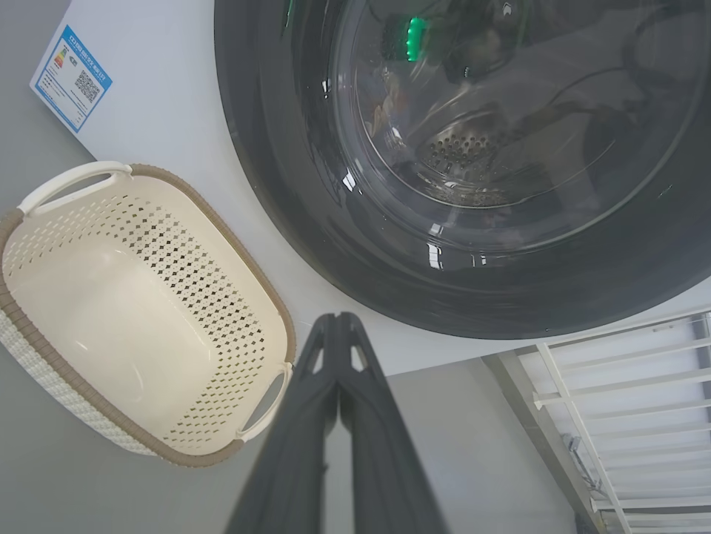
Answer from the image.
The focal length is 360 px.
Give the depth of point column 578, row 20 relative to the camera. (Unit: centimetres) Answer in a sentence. Relative to the camera, point column 578, row 20 sits at a depth of 26.2 centimetres.
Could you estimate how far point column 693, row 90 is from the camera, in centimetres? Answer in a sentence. Seen from the camera, point column 693, row 90 lies at a depth of 25.5 centimetres.
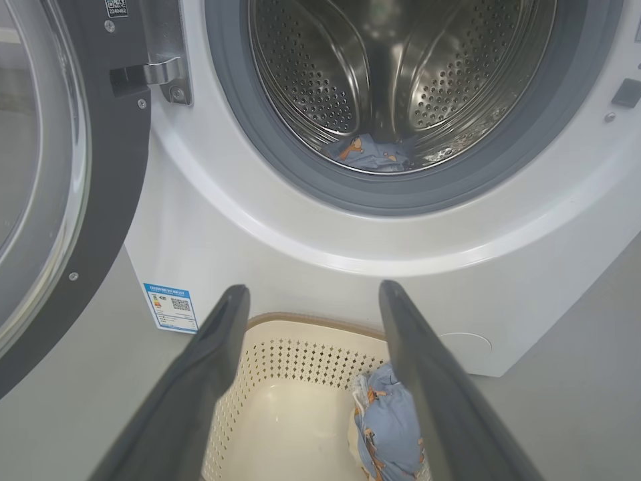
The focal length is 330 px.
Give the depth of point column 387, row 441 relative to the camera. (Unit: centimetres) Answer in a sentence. Relative to the camera, point column 387, row 441 sits at a depth of 36.9 centimetres.
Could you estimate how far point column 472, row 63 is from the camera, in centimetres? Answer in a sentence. Seen from the camera, point column 472, row 63 lies at a depth of 57.0 centimetres.
